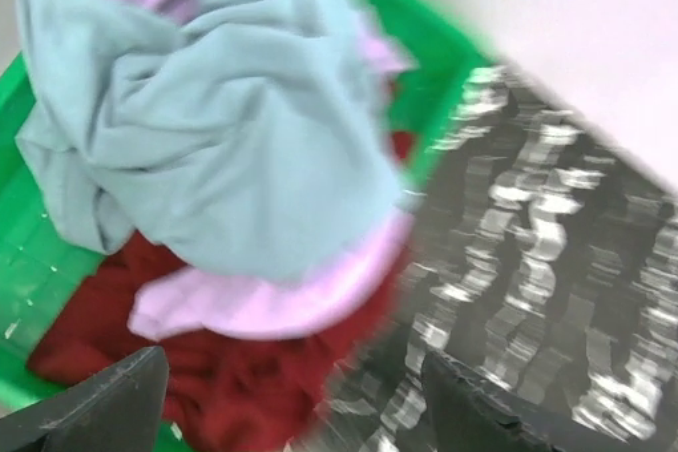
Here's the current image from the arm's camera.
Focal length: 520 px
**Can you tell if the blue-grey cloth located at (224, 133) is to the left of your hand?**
Yes.

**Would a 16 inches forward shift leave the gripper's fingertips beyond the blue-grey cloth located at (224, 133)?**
Yes.

